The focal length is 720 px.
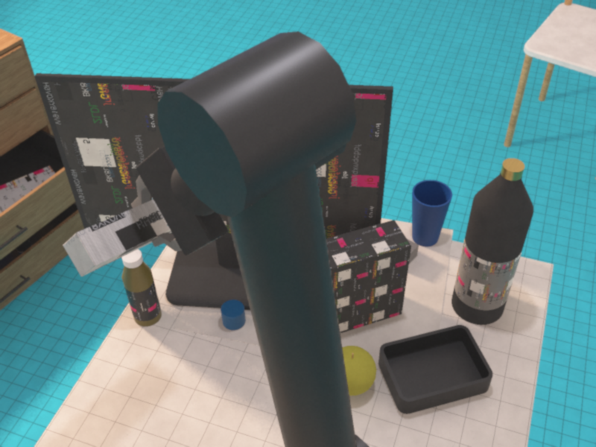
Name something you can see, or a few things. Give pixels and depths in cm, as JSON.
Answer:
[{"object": "cylinder", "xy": [233, 314], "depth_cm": 116.8}, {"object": "tray", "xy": [434, 369], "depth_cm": 112.7}, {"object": "cup", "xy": [427, 214], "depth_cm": 124.6}, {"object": "bottle", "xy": [492, 246], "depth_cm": 105.7}]

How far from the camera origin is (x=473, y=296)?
1147 mm

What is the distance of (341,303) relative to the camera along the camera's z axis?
1.125 meters

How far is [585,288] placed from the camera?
2.420 metres

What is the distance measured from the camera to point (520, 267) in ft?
4.188

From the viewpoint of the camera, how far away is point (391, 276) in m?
1.122

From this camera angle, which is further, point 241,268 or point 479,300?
point 479,300

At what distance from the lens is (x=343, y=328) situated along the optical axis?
3.851 ft

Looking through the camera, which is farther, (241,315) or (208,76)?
(241,315)

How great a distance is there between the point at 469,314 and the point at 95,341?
1.475m

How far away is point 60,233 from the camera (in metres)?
2.474

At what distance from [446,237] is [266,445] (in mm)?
524

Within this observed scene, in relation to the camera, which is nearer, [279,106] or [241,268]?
[279,106]

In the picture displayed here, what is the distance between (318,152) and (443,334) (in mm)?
680

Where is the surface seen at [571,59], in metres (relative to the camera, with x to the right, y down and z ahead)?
(0.981, -0.589, 2.572)

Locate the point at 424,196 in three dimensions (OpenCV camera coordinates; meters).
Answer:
(0.228, -0.049, 1.295)

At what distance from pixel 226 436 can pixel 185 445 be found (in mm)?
60

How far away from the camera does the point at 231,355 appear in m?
1.156
